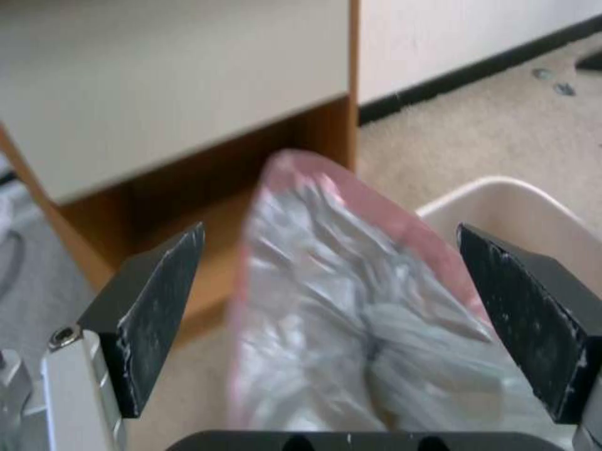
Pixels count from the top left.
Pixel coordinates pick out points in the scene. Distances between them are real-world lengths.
<question>What distance is there between the point at (353, 31) and the point at (286, 54)? Use a full sentence.</question>
<answer>The vector from the point at (353, 31) to the point at (286, 54) has a length of 8.7 cm.</answer>
<question>The point at (32, 262) is how far from the point at (462, 34)? Use a full sentence.</question>
<answer>The point at (462, 34) and the point at (32, 262) sit about 121.7 cm from each other.</answer>
<question>What's the distance to the point at (353, 31) from the camera position? Use a full sentence.</question>
<answer>The z-distance from the camera to the point at (353, 31) is 36.8 cm.</answer>
<question>I'm wondering how far the point at (120, 194) is from the point at (248, 306). Use a full sentence.</question>
<answer>The point at (120, 194) lies at a distance from the point at (248, 306) of about 48.7 cm.</answer>
<question>Give me the range from the camera to the point at (120, 194). Tell me briefly.</question>
<answer>The depth at the point at (120, 194) is 56.8 cm.</answer>
